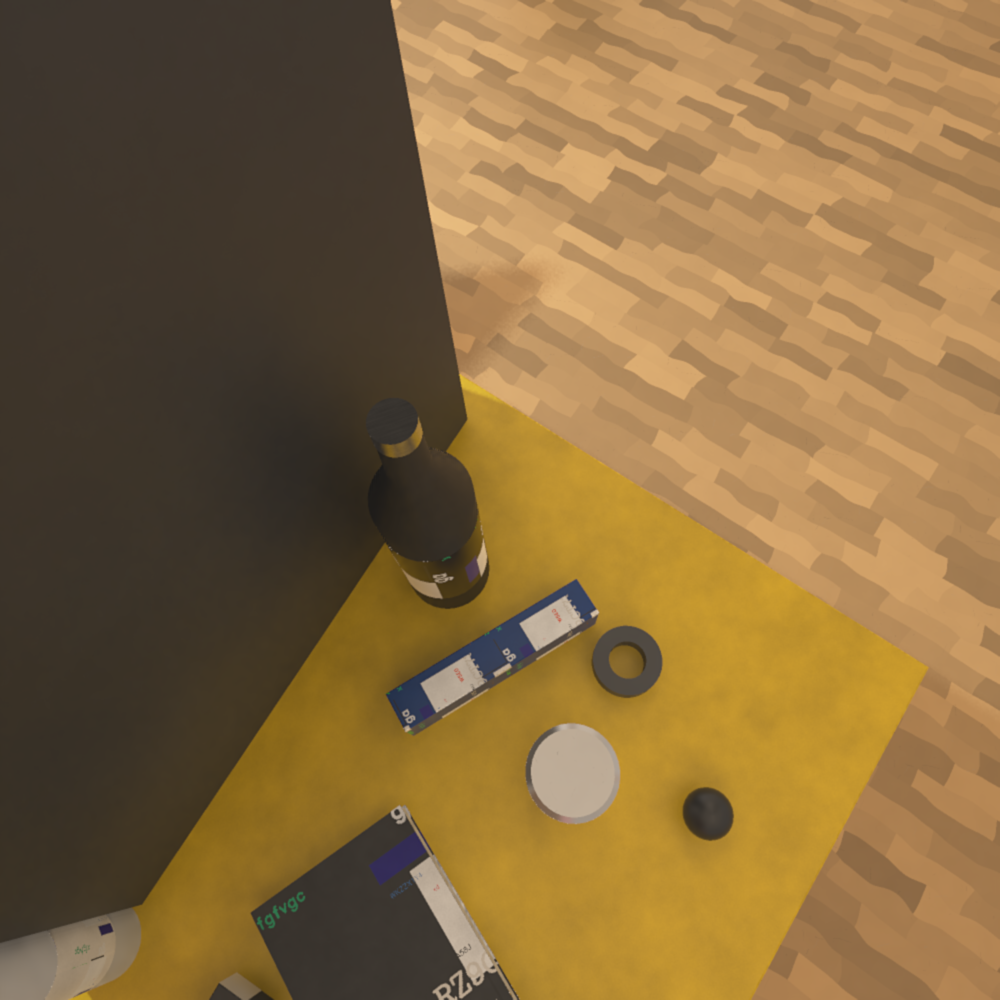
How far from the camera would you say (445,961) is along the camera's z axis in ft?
1.879

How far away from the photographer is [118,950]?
0.579m

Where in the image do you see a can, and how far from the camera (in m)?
[572,773], 0.528 m

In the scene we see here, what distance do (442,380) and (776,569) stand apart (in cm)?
103.0

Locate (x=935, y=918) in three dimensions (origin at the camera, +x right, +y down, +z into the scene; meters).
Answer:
(0.714, 0.686, 1.247)

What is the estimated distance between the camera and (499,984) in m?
0.566

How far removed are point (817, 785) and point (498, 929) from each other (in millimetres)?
285

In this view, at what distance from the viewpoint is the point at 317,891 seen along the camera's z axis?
1.949ft

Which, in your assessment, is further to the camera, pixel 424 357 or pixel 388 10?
pixel 424 357

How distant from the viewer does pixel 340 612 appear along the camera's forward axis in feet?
2.304

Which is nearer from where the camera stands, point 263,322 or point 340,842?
point 263,322

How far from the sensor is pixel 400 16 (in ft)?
6.829

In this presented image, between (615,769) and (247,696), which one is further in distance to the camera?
(247,696)

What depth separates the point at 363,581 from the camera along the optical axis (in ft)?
2.337

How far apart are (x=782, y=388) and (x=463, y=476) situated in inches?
49.99

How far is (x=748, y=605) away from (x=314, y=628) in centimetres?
38.8

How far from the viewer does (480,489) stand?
0.741 meters

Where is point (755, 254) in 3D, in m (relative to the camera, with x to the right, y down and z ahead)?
(0.585, -0.562, 1.742)
